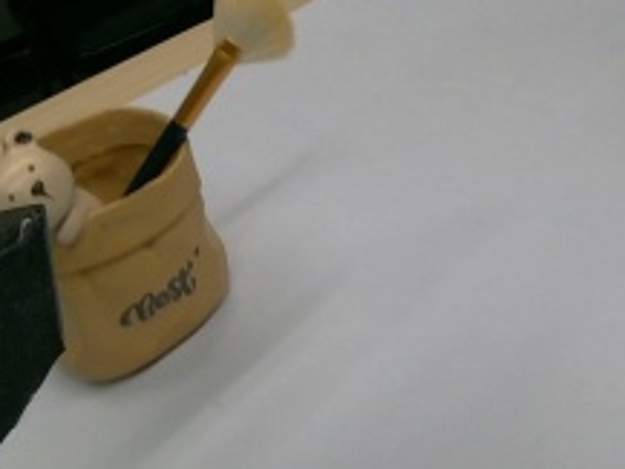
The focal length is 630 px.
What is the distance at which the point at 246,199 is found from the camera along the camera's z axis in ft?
1.062

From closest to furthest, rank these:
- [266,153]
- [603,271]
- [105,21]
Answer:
[603,271]
[266,153]
[105,21]

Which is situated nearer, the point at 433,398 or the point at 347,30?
the point at 433,398

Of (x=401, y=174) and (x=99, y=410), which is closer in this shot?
(x=99, y=410)

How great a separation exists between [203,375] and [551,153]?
20.6cm

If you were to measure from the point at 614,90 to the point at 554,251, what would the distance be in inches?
5.63

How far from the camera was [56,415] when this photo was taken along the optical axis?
239 millimetres

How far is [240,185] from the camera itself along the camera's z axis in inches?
13.10

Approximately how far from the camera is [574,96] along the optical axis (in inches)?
14.02

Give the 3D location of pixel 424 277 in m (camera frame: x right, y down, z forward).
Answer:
(0.048, 0.018, 0.268)

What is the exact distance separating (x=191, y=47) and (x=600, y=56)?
31.2cm

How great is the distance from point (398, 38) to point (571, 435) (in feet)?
1.013

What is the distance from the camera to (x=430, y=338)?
24.5cm

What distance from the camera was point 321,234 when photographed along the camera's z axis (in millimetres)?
297

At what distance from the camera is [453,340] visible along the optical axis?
0.796ft

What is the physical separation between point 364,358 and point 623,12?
335 mm

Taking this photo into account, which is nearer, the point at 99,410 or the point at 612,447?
the point at 612,447

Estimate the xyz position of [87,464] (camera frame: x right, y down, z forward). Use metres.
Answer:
(-0.079, 0.081, 0.222)

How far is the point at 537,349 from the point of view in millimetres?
234

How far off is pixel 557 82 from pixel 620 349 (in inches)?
7.75

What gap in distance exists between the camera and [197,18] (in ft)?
3.840

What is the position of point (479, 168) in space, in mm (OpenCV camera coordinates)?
(86, -34, 319)

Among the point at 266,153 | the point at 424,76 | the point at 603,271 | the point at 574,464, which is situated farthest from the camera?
the point at 424,76
